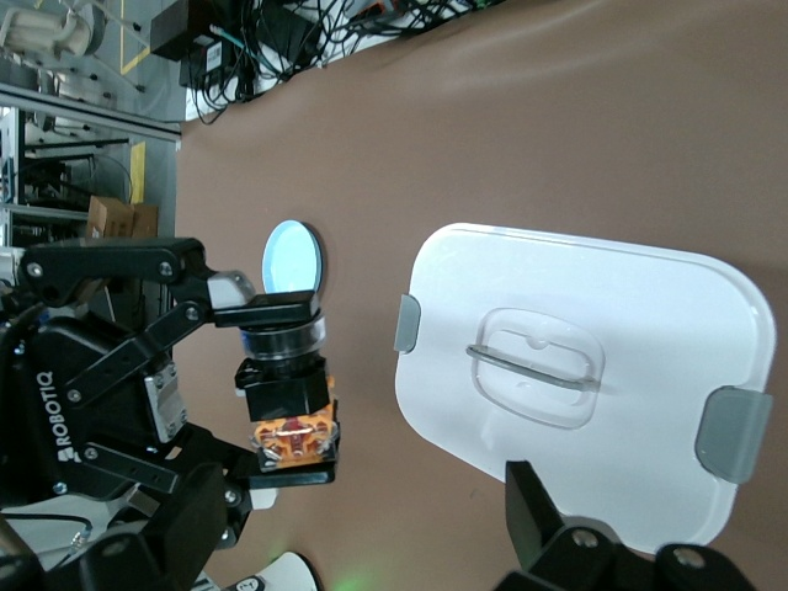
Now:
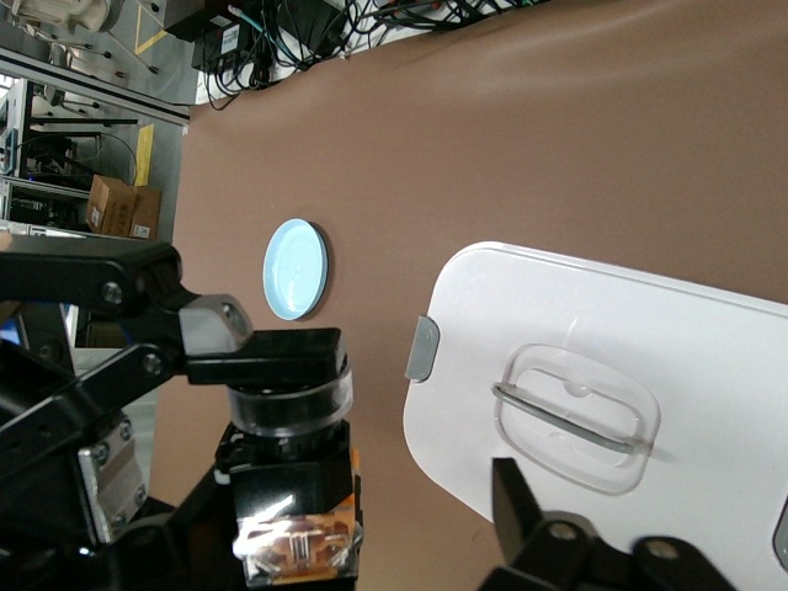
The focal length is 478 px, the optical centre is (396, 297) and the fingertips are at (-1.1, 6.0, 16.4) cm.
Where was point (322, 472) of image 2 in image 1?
[307, 386]
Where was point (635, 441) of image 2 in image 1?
[586, 380]
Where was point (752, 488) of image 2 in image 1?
[678, 406]
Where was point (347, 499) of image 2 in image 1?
[326, 406]
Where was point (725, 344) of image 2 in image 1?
[651, 290]
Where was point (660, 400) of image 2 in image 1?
[603, 344]
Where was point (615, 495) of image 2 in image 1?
[573, 429]
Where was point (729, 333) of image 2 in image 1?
[654, 281]
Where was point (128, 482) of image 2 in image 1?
[175, 405]
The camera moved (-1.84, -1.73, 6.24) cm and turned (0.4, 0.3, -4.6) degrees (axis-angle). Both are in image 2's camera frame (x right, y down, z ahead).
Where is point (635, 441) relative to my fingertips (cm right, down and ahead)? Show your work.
Match in image 1: (586, 380)
Lens distortion: small
With the camera's turn undone = (586, 380) rotated by (-0.4, -0.3, 4.6) degrees = (576, 398)
Parallax in x = 576 - 635 = -59 px
Pixels from centre = 576 - 396 = 180 px
Depth = (focal length * move right - pixels from centre * move ahead) / parallax = (478 * (-1.84) - 180 * 6.24) / (-59) = (-879.52 - 1123.2) / (-59) = -2002.72 / (-59) = 33.9 cm
Right of the camera ≈ 17.1 cm
Down from the camera ≈ 10.3 cm
Offset = (right, down, depth) - fingertips = (17.1, 10.3, 33.9) - (-1.1, 6.0, 16.4) = (18.2, 4.3, 17.5) cm
Between the fingers? no
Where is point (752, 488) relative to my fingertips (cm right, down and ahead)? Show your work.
Match in image 1: (678, 406)
Lens distortion: small
With the camera's turn undone = (678, 406) rotated by (-0.4, -0.3, 4.6) degrees = (665, 431)
Parallax in x = 665 - 752 = -87 px
Pixels from centre = 665 - 396 = 269 px
Depth = (focal length * move right - pixels from centre * move ahead) / parallax = (478 * (-1.84) - 269 * 6.24) / (-87) = (-879.52 - 1678.56) / (-87) = -2558.08 / (-87) = 29.4 cm
Right of the camera ≈ 22.2 cm
Down from the camera ≈ 11.9 cm
Offset = (right, down, depth) - fingertips = (22.2, 11.9, 29.4) - (-1.1, 6.0, 16.4) = (23.3, 5.9, 13.0) cm
Between the fingers? no
